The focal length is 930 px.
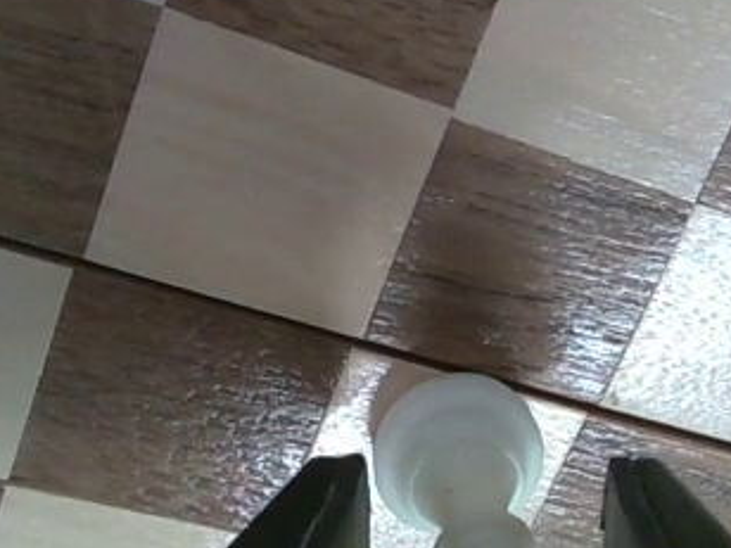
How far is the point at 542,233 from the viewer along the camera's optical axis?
0.103 metres

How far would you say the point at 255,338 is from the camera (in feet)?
0.349

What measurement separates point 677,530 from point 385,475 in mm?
42

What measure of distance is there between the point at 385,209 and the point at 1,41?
4.1cm

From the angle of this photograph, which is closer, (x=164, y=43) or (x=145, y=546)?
(x=164, y=43)

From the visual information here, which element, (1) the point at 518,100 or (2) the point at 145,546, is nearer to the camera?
(1) the point at 518,100

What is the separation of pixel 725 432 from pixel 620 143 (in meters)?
0.043

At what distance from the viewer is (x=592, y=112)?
0.321 feet

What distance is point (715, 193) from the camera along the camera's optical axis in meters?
0.103

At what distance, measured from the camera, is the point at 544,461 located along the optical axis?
0.380 ft

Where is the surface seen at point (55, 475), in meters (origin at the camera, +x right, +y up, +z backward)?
(-0.034, -0.022, -0.112)

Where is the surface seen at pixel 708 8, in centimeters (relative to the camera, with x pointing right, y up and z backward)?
(3.7, 2.8, -9.4)

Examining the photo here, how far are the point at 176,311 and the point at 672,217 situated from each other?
5.6cm

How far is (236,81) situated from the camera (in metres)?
0.094

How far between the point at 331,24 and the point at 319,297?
0.099ft

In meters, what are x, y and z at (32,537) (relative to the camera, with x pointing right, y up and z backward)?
(-0.038, -0.030, -0.115)

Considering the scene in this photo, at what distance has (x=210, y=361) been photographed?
0.107 metres

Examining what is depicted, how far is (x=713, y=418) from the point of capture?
11.5 centimetres

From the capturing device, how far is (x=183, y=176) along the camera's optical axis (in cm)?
9.8
